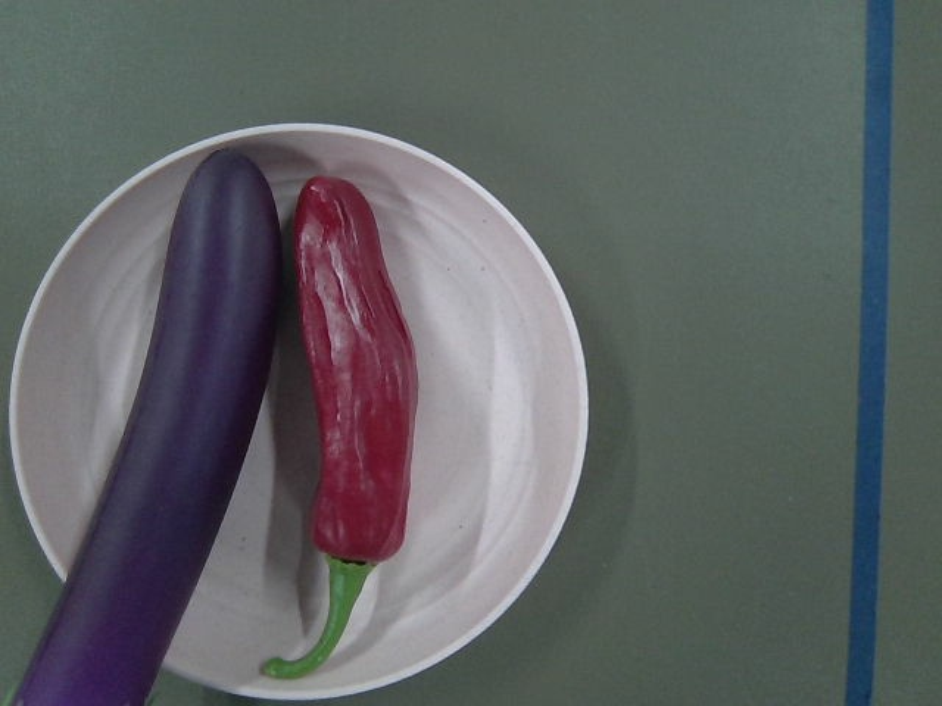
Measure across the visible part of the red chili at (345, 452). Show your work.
Actual size ≈ 15.9 cm
Endpoints: (332, 654), (363, 197)
Apparent size = √((363 - 332)² + (654 - 197)²) = 458 px
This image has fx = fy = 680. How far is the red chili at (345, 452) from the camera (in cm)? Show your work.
Distance = focal length × actual size / apparent size = 680 × 15.9 / 458 = 23.6 cm
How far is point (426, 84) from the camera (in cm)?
26.8
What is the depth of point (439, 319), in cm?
25.8
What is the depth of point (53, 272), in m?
0.237
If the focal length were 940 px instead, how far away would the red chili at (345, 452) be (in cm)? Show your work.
Distance = focal length × actual size / apparent size = 940 × 15.9 / 458 = 32.6 cm
